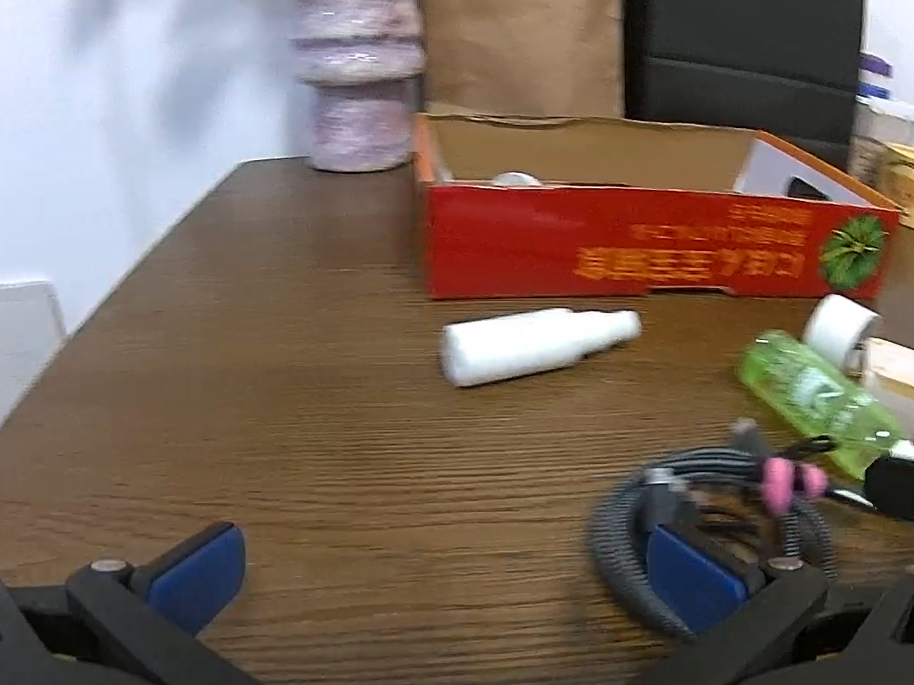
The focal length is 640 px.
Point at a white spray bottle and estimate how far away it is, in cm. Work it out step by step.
Position in the image: (536, 348)
Edges: (535, 311), (546, 371)
Size in pixels = sqrt((546 - 535)^2 + (371 - 311)^2) = 61 px
True size ≈ 2.9 cm
Distance from the camera = focal length * true size / size in pixels = 640 * 2.9 / 61 = 30.4 cm
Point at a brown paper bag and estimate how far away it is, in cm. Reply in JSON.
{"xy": [520, 17], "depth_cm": 57.0}
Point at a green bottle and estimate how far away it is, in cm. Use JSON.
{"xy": [820, 398], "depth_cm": 24.1}
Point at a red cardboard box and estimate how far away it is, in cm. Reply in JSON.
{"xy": [654, 228], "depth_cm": 34.8}
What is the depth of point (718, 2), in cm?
50.8
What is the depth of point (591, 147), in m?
0.541
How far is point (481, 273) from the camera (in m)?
0.362
